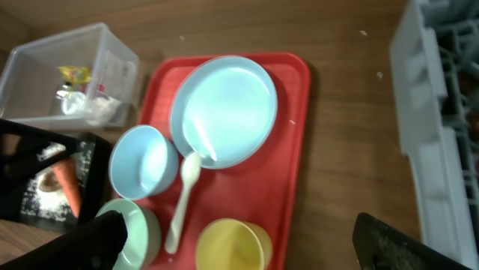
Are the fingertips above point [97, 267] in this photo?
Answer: Yes.
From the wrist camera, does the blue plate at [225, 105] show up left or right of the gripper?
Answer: I'd say left.
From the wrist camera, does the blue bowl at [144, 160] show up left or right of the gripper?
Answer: I'd say left.
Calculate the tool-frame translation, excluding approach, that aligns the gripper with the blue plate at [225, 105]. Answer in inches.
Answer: You'd move 0.8in to the left and 2.0in down.
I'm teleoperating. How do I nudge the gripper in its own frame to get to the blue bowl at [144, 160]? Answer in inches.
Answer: It's 6.7in to the left, 6.0in down and 11.9in forward in the gripper's frame.
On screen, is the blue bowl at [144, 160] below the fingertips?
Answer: No.
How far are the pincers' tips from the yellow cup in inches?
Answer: About 9.7in from the yellow cup.
